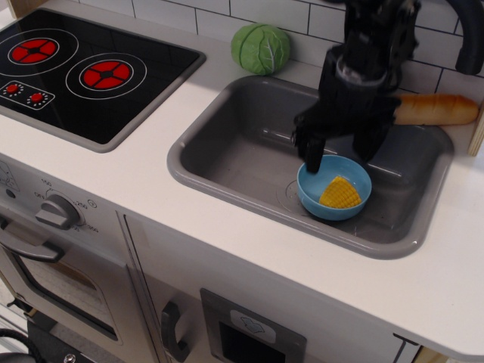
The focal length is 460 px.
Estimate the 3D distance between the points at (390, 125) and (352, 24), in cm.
10.5
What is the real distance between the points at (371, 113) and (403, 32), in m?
0.084
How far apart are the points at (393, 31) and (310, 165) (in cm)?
14.5
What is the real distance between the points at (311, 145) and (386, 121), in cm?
7.5
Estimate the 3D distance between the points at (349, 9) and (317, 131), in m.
0.105
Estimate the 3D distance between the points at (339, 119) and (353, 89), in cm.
3.4
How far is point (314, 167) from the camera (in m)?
0.424
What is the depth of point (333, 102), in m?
0.394
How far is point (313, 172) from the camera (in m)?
0.430
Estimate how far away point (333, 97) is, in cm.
39.2
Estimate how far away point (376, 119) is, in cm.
41.6
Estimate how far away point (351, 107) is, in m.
0.378
